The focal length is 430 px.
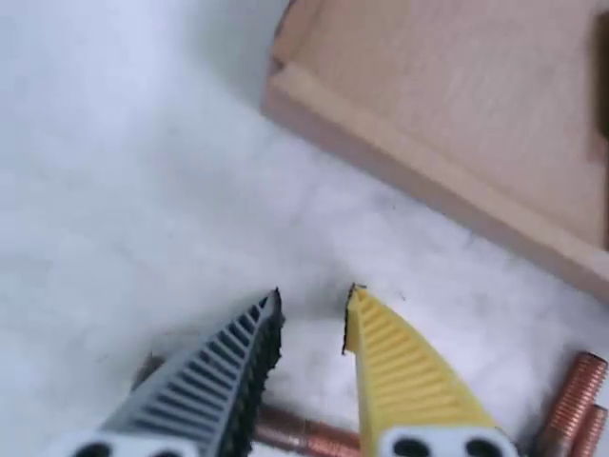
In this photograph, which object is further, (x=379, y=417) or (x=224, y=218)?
(x=224, y=218)

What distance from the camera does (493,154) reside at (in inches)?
5.33

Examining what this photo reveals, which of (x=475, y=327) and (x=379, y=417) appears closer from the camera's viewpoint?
(x=379, y=417)

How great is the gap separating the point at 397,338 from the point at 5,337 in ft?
0.37

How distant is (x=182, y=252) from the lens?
12.8cm

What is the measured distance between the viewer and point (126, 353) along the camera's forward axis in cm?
13.2

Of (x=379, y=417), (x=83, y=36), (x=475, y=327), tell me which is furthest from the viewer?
(x=475, y=327)

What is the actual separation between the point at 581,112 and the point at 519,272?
0.180 feet

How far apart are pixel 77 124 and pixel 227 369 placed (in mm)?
79

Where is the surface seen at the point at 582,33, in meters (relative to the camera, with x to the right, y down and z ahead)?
(0.087, -0.061, 0.133)

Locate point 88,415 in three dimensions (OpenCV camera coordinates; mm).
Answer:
(-68, 58, 134)

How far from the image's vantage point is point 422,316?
0.14 m

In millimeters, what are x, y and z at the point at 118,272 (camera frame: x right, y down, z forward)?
(-55, 13, 127)

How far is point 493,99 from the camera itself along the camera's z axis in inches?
5.26

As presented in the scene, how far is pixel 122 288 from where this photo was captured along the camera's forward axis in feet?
0.42

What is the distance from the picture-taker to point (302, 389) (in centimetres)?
13.9

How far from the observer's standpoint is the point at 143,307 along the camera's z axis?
13.0 centimetres

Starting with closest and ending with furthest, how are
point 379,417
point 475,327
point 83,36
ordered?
1. point 379,417
2. point 83,36
3. point 475,327

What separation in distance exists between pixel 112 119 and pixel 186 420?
82mm

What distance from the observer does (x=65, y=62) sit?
4.55 inches

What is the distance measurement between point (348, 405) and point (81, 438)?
0.285ft

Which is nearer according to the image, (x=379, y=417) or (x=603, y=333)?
(x=379, y=417)

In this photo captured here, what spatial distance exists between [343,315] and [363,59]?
0.08 meters
